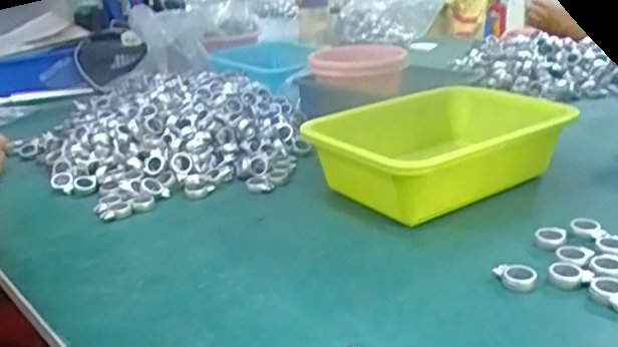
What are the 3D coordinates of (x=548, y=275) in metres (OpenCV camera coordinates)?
(0.190, 0.081, 0.469)

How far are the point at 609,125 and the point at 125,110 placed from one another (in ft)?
2.165

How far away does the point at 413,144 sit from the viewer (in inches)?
29.95

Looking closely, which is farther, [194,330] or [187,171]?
[187,171]

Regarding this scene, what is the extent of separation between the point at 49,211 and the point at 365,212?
342 millimetres

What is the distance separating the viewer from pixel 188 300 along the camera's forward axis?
472mm

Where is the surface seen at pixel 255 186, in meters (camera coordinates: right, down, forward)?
(-0.063, 0.015, 0.688)

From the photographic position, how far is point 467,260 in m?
0.508

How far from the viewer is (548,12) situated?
1.374 m

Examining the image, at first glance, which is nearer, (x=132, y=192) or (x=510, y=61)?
(x=132, y=192)

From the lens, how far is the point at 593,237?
1.692 ft

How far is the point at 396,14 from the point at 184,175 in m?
0.955

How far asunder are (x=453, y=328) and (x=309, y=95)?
57.4cm

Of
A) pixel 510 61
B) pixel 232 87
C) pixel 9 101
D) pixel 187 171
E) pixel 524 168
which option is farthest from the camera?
pixel 9 101

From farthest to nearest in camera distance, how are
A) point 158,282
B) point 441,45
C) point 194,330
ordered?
point 441,45
point 158,282
point 194,330

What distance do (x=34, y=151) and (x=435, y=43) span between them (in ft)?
3.112

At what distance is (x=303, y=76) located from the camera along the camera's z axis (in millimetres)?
933

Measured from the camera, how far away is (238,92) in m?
0.863

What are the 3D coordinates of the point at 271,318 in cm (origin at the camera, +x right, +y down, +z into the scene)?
(-2.8, 10.9, 44.5)

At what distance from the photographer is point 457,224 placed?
1.905 feet

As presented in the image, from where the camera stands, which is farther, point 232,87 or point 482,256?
point 232,87

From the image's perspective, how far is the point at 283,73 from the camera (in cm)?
100.0

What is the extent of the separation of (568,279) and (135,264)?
0.368m
